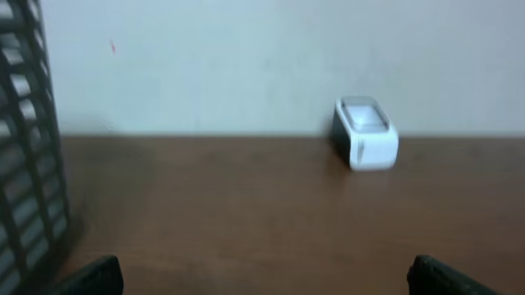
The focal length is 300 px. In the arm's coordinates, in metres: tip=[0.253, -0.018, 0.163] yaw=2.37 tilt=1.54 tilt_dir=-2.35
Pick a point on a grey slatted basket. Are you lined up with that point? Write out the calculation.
Grey slatted basket: at (17, 217)
Going straight down, the gripper lands: below the picture
Error right in the picture ~ -0.185 m
Error up in the picture ~ 0.117 m
Picture right, in the arm's axes = (cos(yaw), sin(yaw)) = (cos(2.37), sin(2.37)) = (-0.717, 0.697)
Picture up, in the arm's axes = (-sin(yaw), cos(yaw)) = (-0.697, -0.717)
Move = error right * picture right + error up * picture up = -0.185 * (-0.717, 0.697) + 0.117 * (-0.697, -0.717) = (0.051, -0.213) m
Goal = tip + move = (0.253, -0.018) + (0.051, -0.213) = (0.304, -0.231) m
Distance to move = sqrt(0.051**2 + (-0.213)**2) = 0.219 m
Lined up (within 0.02 m)? 0.219 >= 0.02, so no
